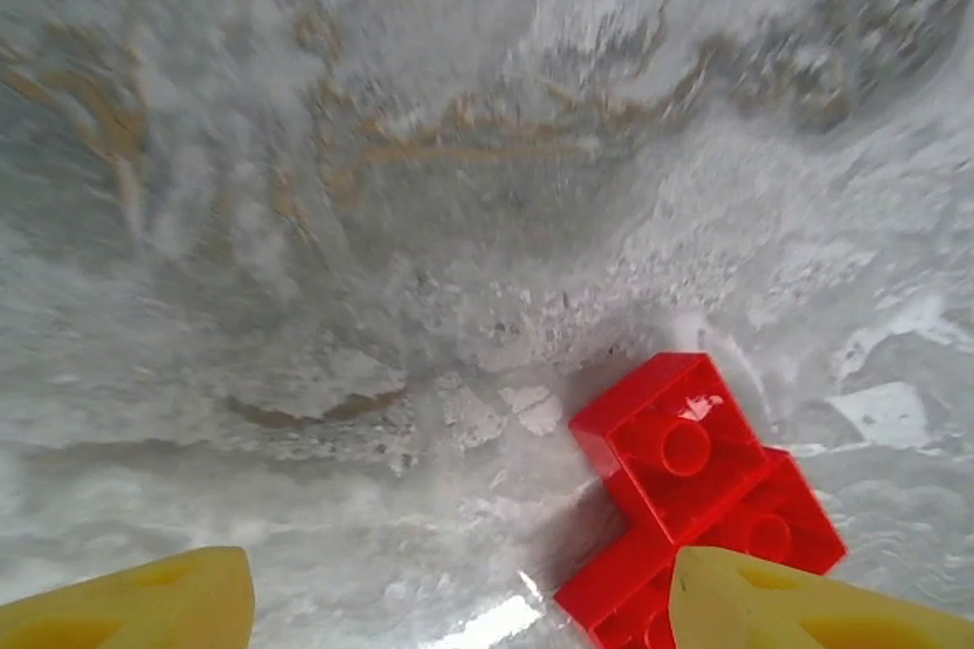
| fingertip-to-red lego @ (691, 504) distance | 77 mm. |
